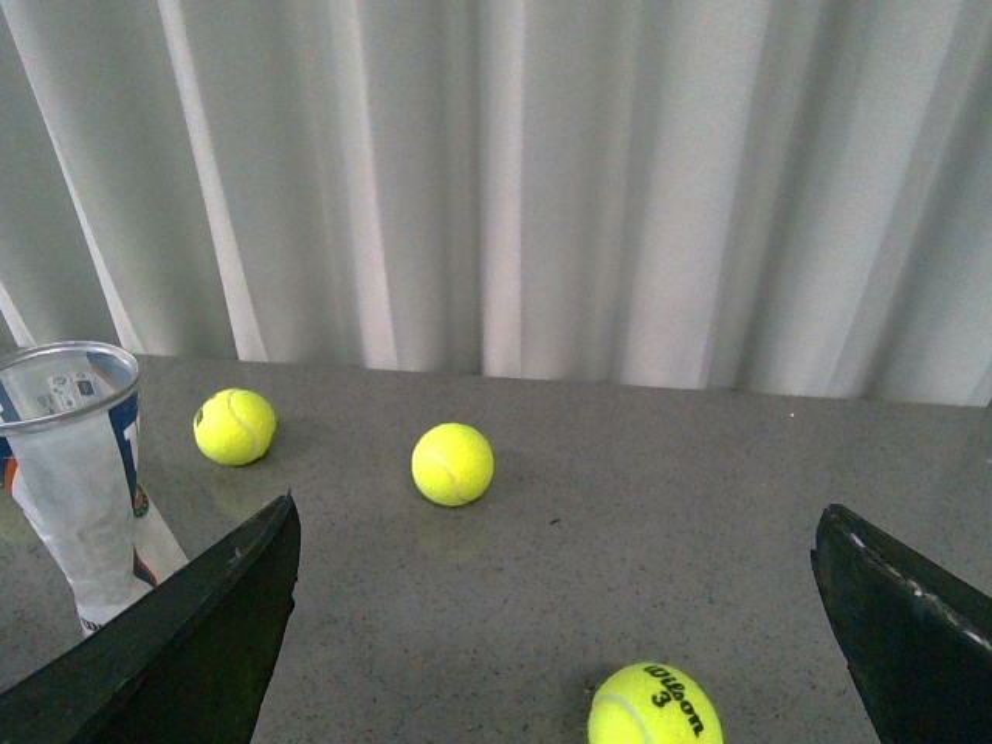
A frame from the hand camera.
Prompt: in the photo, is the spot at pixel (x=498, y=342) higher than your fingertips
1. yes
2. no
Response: 1

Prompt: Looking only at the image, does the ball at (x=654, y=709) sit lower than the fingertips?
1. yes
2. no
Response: 1

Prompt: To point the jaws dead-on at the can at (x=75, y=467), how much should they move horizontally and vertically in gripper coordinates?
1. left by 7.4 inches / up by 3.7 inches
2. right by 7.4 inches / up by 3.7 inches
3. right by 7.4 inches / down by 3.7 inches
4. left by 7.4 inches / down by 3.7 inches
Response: 4

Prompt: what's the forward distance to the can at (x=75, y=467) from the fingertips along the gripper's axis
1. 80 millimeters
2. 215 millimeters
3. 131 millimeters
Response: 3

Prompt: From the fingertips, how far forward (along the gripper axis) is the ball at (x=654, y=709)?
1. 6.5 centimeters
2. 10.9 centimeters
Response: 2

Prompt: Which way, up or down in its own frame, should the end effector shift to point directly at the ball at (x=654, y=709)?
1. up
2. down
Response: 2

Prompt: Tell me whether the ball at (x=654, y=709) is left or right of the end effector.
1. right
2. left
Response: 1

